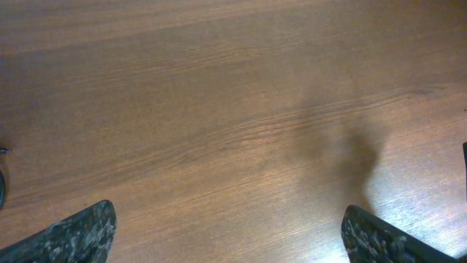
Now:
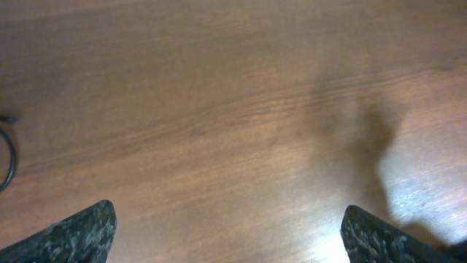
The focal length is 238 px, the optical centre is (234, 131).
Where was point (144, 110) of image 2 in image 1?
[136, 138]
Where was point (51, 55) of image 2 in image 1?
[46, 86]
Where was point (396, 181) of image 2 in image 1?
[384, 202]
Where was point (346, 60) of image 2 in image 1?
[330, 86]
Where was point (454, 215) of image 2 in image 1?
[442, 234]
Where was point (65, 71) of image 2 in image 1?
[59, 102]
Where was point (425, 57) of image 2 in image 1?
[402, 82]
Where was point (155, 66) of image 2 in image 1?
[148, 95]
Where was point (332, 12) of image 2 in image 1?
[315, 41]
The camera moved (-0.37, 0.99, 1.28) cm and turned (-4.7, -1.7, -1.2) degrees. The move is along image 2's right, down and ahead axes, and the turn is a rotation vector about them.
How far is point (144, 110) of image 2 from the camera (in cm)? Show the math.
Same point in image 1: (136, 138)
Lens distortion: small
Without the rotation = (136, 138) rotated by (4.7, 1.7, 1.2) degrees = (144, 117)
Parallax in y = 117 - 110 = 7 px, too small to triangulate
Depth by eye ~ 40.0 cm
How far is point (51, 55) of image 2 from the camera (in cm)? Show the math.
Same point in image 1: (46, 86)
Lens distortion: small
Without the rotation = (46, 86) rotated by (4.7, 1.7, 1.2) degrees = (55, 63)
Parallax in y = 63 - 55 = 8 px, too small to triangulate
Depth by eye ~ 40.1 cm
